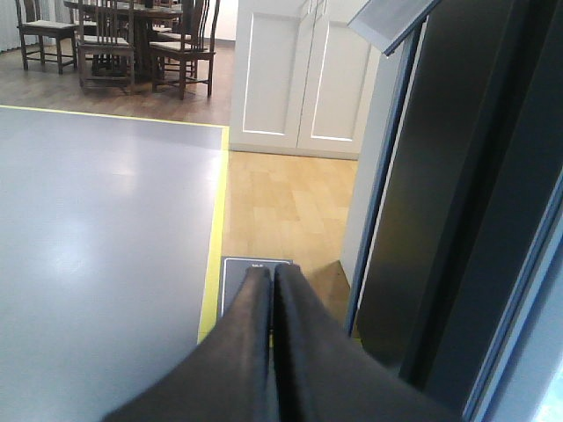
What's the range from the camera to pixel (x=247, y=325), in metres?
0.085 metres.

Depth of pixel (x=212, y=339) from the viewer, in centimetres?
8.0 centimetres.

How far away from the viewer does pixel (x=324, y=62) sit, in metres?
2.657 metres.

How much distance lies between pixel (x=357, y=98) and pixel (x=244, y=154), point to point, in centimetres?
83.0 centimetres.

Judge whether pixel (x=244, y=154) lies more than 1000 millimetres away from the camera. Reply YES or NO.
YES.

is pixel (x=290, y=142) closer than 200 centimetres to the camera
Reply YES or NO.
NO.

